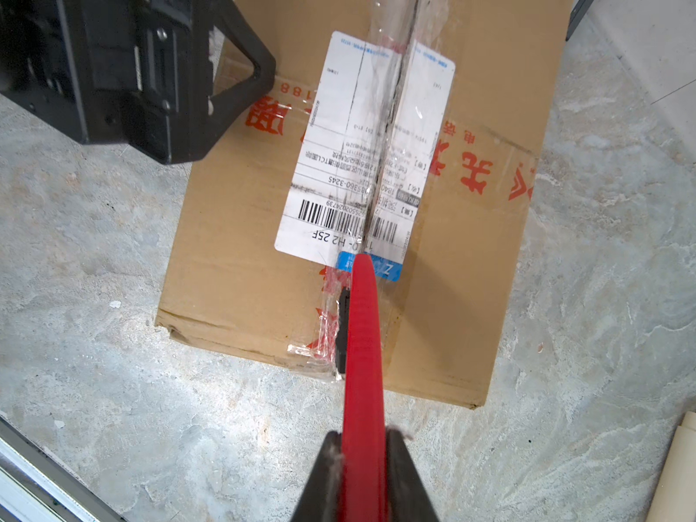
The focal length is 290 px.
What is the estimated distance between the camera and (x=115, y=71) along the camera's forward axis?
0.11 m

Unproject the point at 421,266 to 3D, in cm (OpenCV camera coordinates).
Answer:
(4.4, 0.4, 17.4)

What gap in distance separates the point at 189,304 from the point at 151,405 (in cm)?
17.9

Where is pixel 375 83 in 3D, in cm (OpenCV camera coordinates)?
(1.6, -9.6, 17.8)

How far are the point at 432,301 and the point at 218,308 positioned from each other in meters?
0.12

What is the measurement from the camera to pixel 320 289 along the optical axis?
173 mm

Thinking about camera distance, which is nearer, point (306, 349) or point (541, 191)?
point (306, 349)

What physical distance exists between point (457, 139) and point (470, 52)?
47 millimetres

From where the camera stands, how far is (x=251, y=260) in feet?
0.56

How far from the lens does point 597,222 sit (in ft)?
1.13

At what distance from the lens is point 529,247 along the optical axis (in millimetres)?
331

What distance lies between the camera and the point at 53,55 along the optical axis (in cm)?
10.7

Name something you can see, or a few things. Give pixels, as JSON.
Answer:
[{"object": "red cutter", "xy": [362, 344]}]

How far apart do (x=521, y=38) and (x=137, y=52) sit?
8.02 inches

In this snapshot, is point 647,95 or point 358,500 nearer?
point 358,500

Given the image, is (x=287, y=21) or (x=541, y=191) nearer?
(x=287, y=21)

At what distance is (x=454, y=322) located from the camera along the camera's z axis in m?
0.18

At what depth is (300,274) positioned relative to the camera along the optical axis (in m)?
0.17
